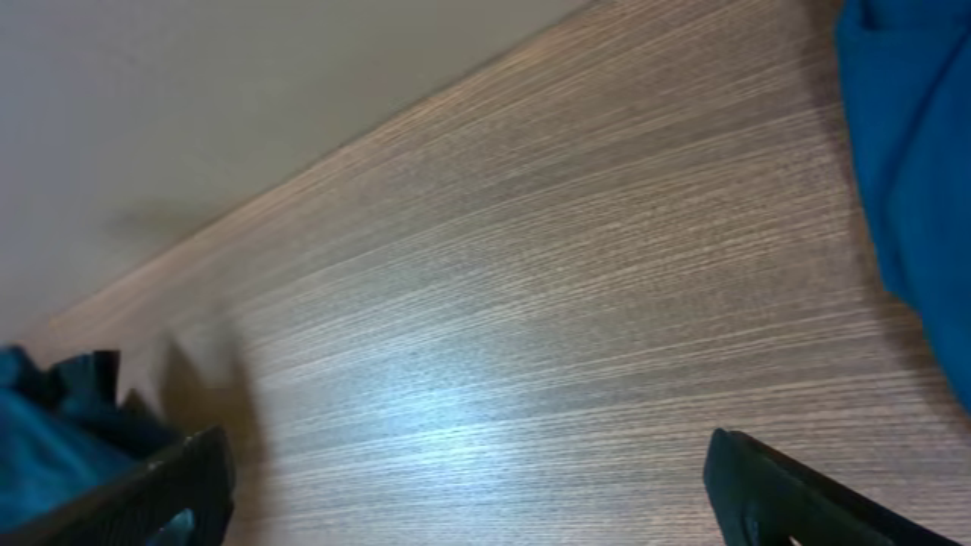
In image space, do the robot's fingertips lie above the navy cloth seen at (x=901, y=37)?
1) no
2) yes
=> 1)
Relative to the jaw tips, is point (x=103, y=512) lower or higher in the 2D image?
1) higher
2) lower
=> 2)
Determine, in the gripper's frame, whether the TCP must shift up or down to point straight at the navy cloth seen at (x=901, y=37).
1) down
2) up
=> 2)
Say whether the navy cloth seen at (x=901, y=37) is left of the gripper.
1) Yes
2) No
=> 2)
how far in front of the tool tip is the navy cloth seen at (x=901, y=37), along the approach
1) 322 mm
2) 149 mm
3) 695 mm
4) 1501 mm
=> 2)
